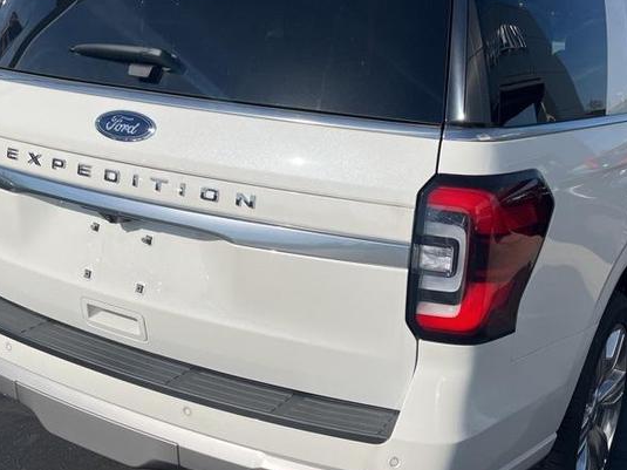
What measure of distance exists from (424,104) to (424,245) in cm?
36

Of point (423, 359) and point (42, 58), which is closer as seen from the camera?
point (423, 359)

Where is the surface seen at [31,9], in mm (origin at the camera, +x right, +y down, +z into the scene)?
(-918, -734, 2898)

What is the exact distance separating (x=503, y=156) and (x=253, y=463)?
1.00 m

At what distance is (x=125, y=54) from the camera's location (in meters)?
2.55

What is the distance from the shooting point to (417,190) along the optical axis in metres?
2.07

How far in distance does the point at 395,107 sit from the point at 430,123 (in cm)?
11

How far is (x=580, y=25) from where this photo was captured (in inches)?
110

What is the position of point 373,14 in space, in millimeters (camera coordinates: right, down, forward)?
(157, -576, 2272)

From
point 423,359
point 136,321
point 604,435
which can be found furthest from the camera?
point 604,435

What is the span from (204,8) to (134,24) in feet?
0.80

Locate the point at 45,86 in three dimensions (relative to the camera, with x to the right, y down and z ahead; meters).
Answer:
(-0.81, -0.45, 2.68)

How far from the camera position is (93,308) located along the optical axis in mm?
2629

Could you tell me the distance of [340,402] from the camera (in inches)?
89.0

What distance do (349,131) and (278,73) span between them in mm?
311

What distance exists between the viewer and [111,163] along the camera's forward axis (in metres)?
2.45

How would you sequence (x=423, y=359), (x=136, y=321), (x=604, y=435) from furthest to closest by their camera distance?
(x=604, y=435) → (x=136, y=321) → (x=423, y=359)

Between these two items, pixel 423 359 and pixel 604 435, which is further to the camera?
pixel 604 435

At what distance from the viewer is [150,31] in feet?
8.40

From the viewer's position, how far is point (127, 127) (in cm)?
243

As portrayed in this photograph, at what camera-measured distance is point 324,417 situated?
2.23 meters

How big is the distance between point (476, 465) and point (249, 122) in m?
1.06
